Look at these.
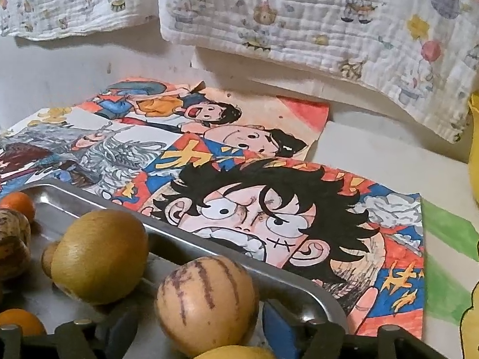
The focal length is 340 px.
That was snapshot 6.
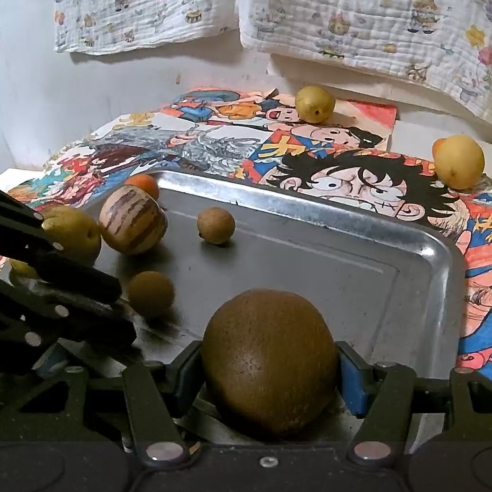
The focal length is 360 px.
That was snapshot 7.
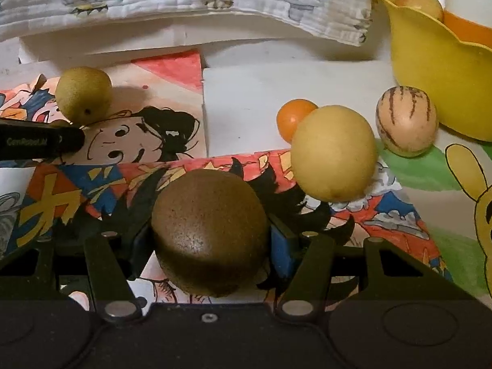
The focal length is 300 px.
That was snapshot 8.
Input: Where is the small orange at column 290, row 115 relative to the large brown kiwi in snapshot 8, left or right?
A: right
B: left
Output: A: right
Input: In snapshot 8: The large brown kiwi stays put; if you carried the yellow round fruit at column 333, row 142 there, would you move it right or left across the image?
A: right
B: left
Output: B: left
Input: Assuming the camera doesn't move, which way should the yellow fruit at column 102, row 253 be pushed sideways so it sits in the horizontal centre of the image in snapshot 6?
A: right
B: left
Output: A: right
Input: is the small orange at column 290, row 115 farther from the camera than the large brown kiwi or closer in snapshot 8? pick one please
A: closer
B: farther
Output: B: farther
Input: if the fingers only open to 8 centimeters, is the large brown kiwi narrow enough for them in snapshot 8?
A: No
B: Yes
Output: B: Yes
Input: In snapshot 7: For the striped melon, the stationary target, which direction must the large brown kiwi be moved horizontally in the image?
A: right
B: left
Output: B: left
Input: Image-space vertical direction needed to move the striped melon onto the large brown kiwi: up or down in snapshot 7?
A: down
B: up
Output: A: down
